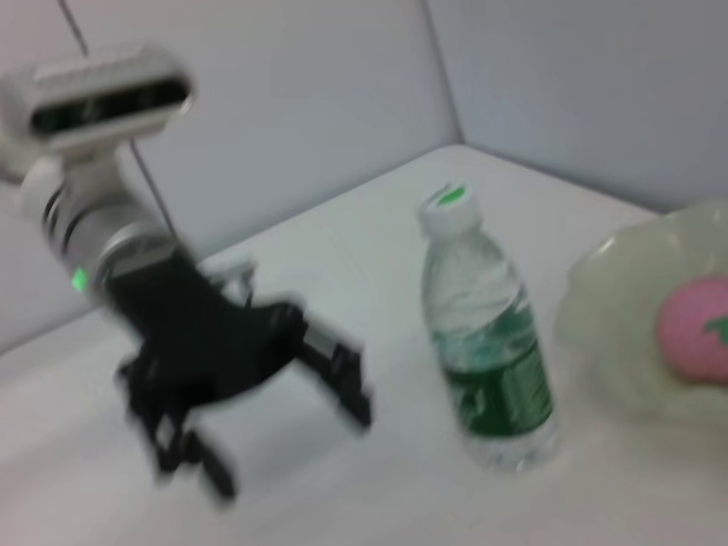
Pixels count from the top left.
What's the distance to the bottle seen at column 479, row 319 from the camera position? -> about 41.4 centimetres
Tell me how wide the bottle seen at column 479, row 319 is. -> about 5.6 centimetres
